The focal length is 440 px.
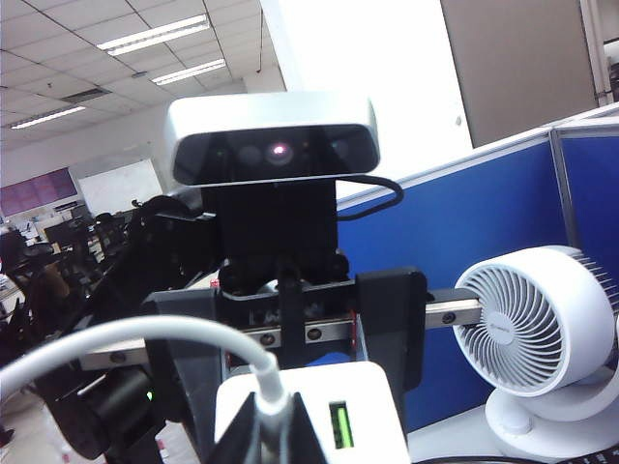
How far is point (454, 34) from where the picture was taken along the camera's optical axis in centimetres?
198.0

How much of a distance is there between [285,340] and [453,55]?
210.3cm

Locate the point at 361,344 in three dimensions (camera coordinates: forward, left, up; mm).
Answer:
(177, -19, -46)

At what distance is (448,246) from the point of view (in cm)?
74.3

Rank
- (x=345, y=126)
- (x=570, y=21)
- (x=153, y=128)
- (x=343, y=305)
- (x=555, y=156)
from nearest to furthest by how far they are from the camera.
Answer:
(x=345, y=126), (x=343, y=305), (x=555, y=156), (x=570, y=21), (x=153, y=128)

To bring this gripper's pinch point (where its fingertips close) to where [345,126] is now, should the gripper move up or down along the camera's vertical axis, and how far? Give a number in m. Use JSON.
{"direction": "up", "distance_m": 0.071}

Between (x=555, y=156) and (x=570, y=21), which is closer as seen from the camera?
(x=555, y=156)

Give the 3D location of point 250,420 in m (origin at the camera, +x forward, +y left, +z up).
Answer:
(0.085, 0.012, -0.036)

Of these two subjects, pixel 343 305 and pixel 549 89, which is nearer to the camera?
pixel 343 305

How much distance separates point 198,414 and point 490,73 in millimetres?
2143

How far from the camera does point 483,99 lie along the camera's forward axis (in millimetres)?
2016

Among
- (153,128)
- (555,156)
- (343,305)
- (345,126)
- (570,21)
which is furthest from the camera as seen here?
(153,128)

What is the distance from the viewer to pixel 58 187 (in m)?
5.739

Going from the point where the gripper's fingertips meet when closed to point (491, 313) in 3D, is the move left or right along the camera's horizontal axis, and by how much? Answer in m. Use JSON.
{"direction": "right", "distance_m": 0.258}

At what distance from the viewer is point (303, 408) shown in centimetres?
8.8

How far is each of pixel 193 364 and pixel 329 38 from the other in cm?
198.9

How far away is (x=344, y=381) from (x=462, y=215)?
0.672 m

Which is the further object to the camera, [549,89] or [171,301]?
[549,89]

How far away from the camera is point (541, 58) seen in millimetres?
1928

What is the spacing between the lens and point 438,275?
2.452ft

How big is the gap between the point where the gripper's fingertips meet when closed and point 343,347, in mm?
96

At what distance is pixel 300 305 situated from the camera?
18.4cm

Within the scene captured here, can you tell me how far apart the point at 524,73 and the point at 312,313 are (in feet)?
6.970

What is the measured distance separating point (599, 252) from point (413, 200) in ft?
1.012

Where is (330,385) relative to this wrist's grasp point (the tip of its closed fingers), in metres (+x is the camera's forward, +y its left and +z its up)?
(0.019, -0.013, -0.003)

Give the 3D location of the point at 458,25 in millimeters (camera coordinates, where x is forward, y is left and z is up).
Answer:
(1970, -641, 914)

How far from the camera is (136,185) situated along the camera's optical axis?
18.609 ft
